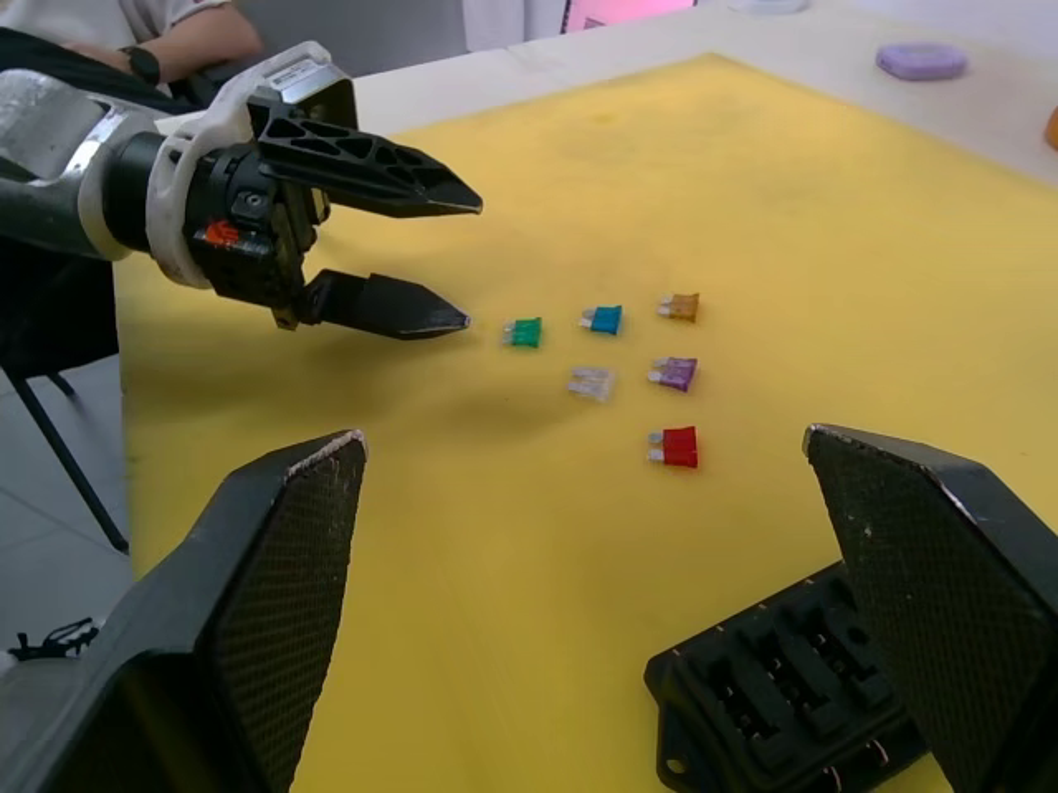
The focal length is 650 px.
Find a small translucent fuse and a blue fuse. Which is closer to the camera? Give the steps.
Small translucent fuse: pixel (673, 445), depth ~ 25.4 cm
Blue fuse: pixel (600, 321), depth ~ 31.5 cm
Depths: 25.4 < 31.5
Answer: small translucent fuse
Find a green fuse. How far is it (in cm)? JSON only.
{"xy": [523, 331], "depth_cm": 31.0}
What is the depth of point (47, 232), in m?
0.25
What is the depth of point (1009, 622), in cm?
6.1
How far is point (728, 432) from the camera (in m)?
0.26
